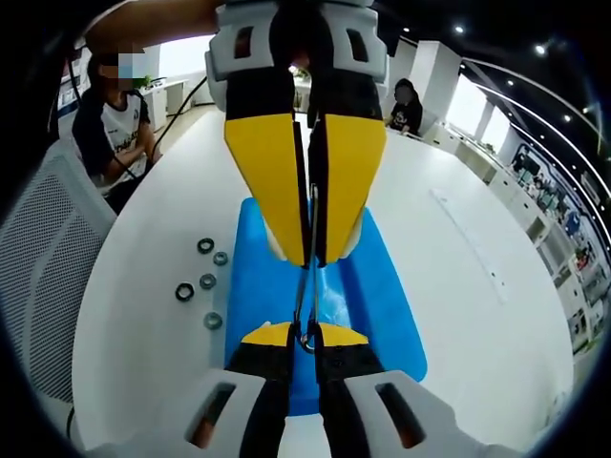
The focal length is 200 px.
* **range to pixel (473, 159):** 2.16 m
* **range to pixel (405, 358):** 0.11 m
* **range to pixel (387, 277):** 0.15 m
